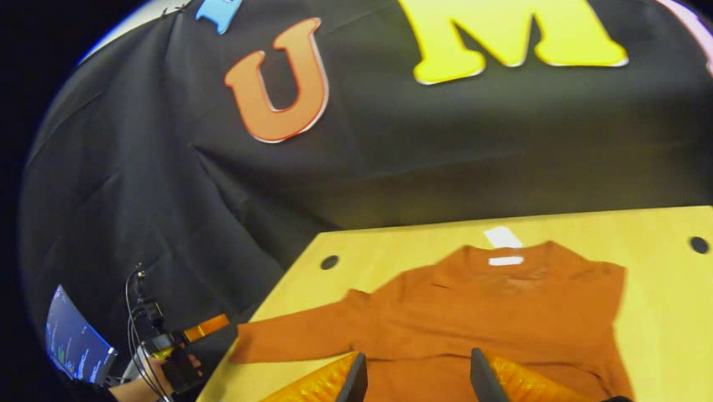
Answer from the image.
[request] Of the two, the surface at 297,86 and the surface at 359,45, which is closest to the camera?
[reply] The surface at 359,45.
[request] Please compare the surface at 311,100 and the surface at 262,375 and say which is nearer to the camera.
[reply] The surface at 262,375.
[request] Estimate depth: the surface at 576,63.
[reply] Roughly 10.8 inches.
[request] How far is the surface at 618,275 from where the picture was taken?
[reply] Roughly 10.1 inches.
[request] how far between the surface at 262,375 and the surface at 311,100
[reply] Roughly 25.2 inches.
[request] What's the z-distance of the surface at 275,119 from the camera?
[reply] Roughly 23.9 inches.
